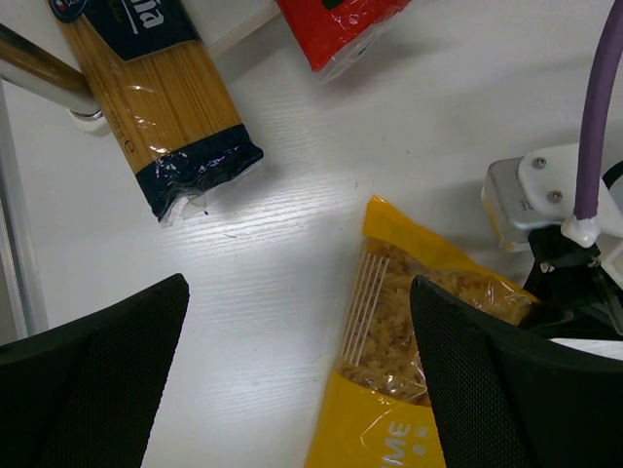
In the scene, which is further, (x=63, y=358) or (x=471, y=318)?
(x=471, y=318)

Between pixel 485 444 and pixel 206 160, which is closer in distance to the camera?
pixel 485 444

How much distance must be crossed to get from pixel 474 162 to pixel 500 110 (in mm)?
48

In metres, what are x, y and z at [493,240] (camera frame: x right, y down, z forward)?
(0.153, 0.002, 0.322)

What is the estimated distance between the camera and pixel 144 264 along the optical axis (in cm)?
32.9

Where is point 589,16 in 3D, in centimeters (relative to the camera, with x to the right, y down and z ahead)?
(22.9, -18.3, 31.3)

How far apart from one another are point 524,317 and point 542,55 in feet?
0.71

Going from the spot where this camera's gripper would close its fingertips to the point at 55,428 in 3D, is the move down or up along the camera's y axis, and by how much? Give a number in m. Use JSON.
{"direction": "down", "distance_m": 0.020}

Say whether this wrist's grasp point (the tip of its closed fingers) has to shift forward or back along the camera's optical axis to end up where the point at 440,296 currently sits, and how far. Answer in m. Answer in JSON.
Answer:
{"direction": "back", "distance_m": 0.033}

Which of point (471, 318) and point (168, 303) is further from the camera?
point (168, 303)

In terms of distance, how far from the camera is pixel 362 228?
32.4 centimetres

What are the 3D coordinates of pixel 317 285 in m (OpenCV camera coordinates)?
(0.005, 0.040, 0.327)

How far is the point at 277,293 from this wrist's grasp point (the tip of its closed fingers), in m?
0.18

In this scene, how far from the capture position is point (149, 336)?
0.372 feet

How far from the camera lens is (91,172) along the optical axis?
32.6 cm

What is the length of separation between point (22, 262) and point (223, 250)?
17.7 centimetres

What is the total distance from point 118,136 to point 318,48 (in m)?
0.14

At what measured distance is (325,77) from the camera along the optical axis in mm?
252

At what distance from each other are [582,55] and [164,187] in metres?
0.35

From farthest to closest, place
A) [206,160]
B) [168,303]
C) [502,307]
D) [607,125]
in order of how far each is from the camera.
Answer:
[607,125]
[502,307]
[206,160]
[168,303]

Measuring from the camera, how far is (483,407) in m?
0.08

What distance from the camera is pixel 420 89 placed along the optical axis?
0.32 m

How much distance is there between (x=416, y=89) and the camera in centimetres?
31.9

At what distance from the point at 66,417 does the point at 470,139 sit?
326 mm

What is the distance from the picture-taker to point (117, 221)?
1.076 feet

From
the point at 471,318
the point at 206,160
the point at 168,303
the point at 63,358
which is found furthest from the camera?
the point at 206,160

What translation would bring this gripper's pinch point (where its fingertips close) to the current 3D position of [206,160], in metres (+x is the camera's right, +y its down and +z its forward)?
(-0.058, -0.064, 0.086)
